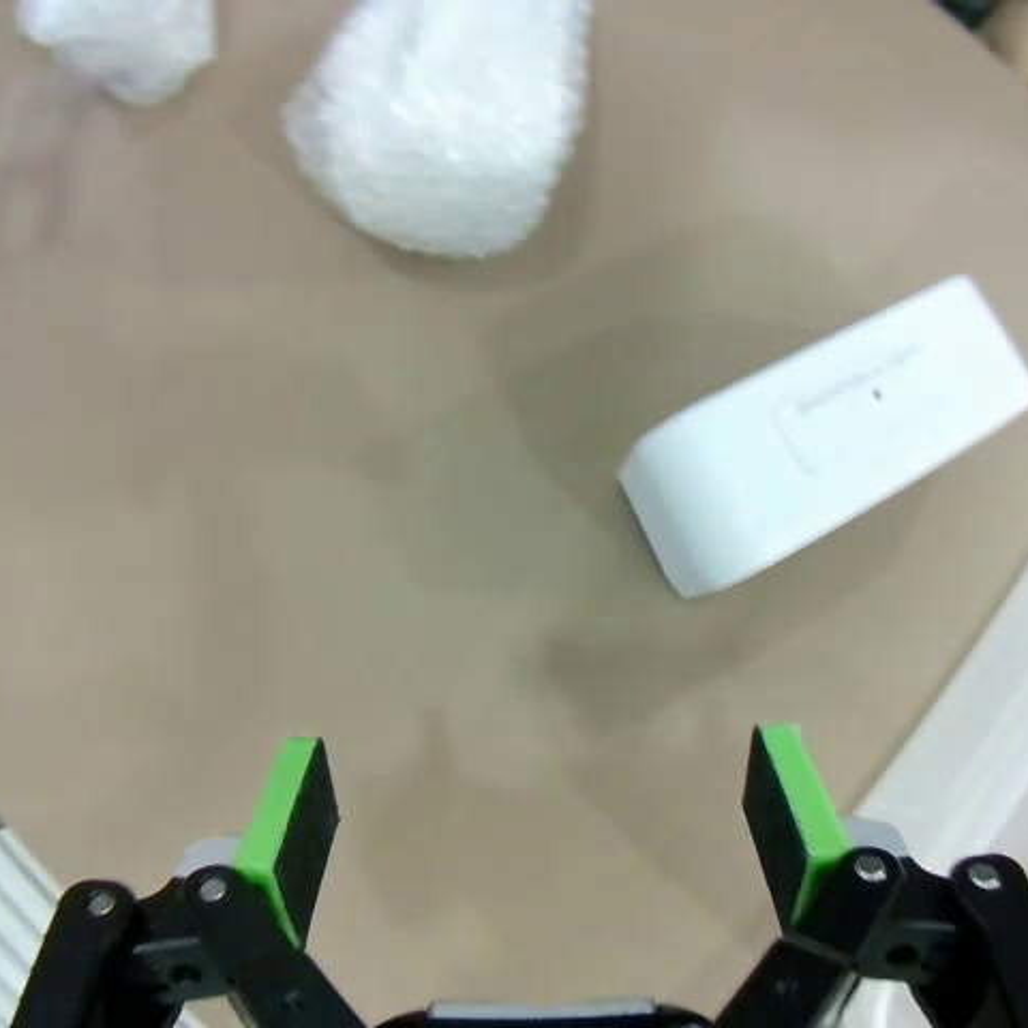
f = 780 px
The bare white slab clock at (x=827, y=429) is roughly 48mm across.
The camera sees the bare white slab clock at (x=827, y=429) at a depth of 207mm.
